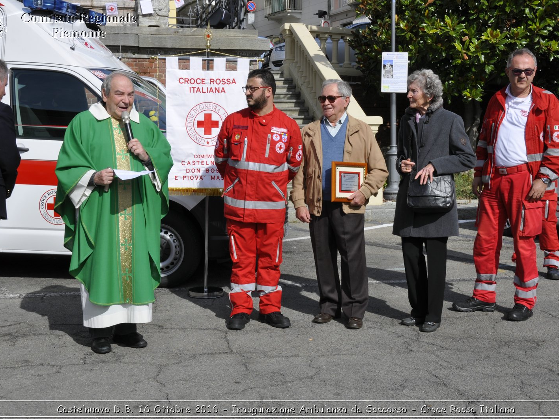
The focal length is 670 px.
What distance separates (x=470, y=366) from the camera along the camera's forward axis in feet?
14.9

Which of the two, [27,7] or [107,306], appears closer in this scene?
[107,306]

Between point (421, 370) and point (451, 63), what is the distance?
8.87 m

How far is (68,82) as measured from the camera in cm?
646

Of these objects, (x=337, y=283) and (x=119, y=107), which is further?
(x=337, y=283)

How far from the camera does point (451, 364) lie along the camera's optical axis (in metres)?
4.58

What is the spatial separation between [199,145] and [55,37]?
191cm

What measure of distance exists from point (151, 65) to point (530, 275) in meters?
8.88

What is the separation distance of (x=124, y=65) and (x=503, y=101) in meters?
4.28

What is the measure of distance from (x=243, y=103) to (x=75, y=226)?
2.04 m

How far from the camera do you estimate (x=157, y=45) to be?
12.6 m

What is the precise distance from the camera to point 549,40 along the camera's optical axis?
1213cm

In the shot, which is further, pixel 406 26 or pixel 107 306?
pixel 406 26

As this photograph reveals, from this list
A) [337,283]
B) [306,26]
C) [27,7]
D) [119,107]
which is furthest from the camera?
[306,26]

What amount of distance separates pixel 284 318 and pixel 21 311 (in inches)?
88.5

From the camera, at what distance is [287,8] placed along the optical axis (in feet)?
117

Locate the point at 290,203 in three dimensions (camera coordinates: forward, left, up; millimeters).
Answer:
(11397, -187, 107)

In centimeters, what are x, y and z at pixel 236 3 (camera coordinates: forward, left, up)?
(1670, 107, 510)

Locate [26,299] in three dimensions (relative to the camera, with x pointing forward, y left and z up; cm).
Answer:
(610, 228, -82)

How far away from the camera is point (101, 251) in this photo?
4736 mm

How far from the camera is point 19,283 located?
668cm

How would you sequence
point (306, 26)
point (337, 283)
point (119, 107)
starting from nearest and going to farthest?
point (119, 107) < point (337, 283) < point (306, 26)

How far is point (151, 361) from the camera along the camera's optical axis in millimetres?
4599
